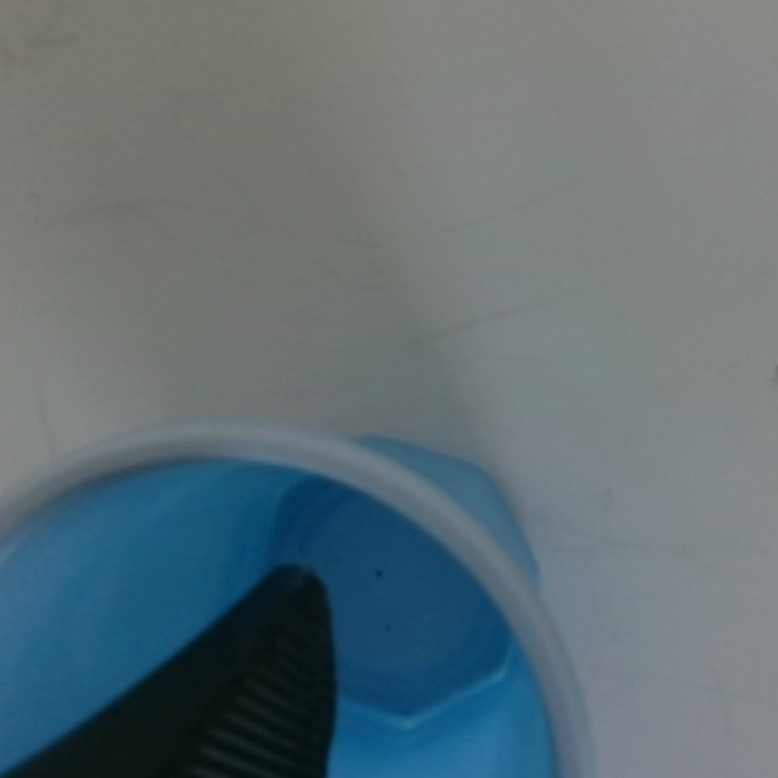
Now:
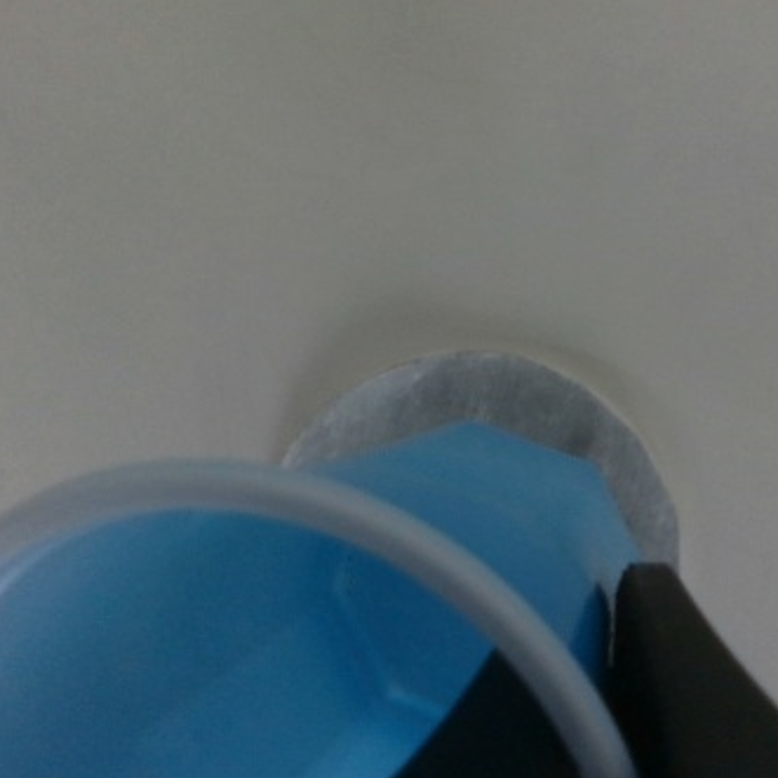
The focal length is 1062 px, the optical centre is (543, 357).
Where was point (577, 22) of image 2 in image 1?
out of view
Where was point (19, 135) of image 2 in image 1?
out of view
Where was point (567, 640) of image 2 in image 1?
on the gripper
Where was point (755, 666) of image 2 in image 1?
on the gripper
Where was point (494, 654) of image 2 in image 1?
on the gripper
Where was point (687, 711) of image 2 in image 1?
on the gripper
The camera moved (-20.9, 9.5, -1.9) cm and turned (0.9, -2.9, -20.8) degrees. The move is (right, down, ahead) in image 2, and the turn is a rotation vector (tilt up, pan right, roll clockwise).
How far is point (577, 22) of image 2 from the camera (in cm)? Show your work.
Same point in image 1: out of view, so can't triangulate
Depth ≈ 23.0 cm
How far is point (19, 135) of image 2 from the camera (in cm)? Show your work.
Same point in image 1: out of view, so can't triangulate
Depth ≈ 24.2 cm
